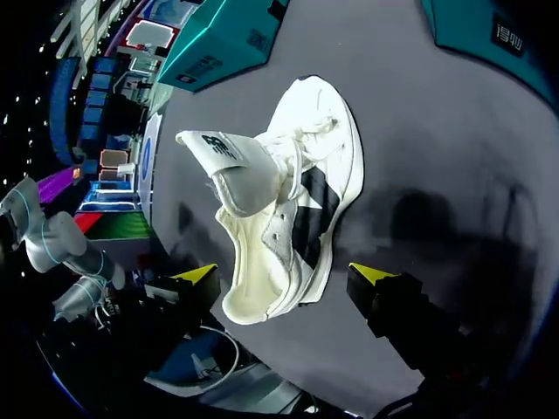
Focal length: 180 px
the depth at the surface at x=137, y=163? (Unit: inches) about 177 in
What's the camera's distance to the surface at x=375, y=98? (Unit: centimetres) about 18 cm
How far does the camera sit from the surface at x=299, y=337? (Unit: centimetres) about 25 cm
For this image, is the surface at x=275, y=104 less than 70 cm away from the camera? yes
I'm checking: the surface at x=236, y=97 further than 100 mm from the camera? yes
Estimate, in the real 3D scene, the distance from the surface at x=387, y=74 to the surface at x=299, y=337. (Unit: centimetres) about 41 cm
